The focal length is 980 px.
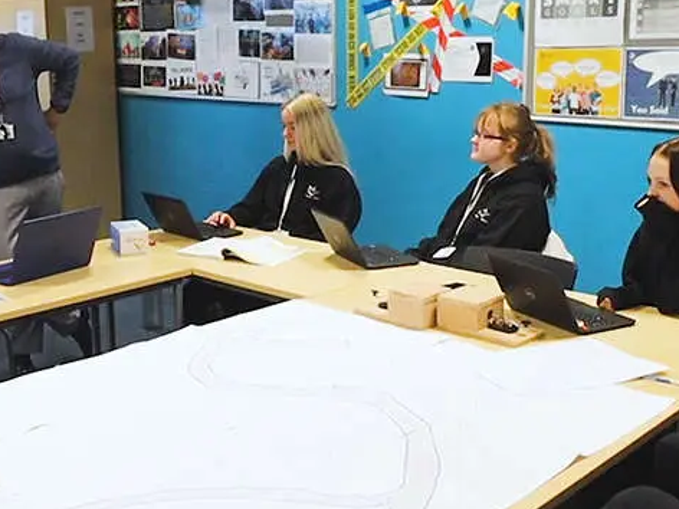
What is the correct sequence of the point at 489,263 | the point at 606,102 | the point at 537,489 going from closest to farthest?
the point at 537,489, the point at 489,263, the point at 606,102

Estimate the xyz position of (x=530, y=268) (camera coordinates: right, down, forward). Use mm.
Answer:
(488, 35, 2465)

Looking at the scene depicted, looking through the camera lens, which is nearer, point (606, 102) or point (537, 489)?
point (537, 489)

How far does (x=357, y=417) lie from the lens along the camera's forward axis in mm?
1951

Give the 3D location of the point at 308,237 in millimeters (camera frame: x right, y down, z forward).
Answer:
(-117, -65, 3885)

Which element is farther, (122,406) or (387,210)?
(387,210)

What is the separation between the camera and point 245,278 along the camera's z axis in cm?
315

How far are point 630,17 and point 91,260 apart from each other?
7.29 ft

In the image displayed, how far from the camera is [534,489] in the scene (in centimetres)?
164

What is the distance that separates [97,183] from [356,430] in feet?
16.1

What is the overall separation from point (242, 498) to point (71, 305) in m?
1.46

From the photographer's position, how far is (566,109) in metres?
4.03

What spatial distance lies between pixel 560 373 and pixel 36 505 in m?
1.15

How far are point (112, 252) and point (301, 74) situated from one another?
2.04m

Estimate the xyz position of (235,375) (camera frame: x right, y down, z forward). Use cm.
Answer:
(-23, 27, 220)

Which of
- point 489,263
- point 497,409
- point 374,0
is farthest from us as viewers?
point 374,0

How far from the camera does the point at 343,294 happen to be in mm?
2908

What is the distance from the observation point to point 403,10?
15.1 feet

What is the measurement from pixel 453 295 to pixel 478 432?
70 cm

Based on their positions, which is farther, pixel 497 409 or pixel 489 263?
pixel 489 263

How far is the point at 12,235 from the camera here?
4.11 metres

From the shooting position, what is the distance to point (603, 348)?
234 centimetres

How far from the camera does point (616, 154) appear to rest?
392 centimetres
